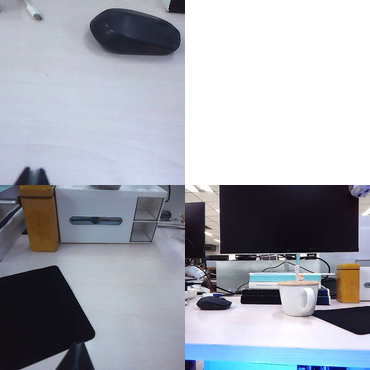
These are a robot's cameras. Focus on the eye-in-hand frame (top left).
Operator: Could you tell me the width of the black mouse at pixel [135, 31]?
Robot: 4.8 centimeters
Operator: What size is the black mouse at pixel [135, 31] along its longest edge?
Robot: 9.7 centimeters
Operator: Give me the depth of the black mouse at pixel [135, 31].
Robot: 32.1 centimeters
